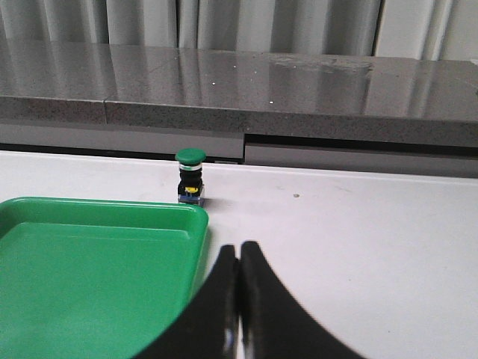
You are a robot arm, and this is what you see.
- After going 23 cm forward, am I still short of the green button at column 188, row 156? True or false?
- True.
- Give the lateral move that would center the gripper on the green button at column 188, row 156. Use centimeters. No need to be exact.
- 6 cm left.
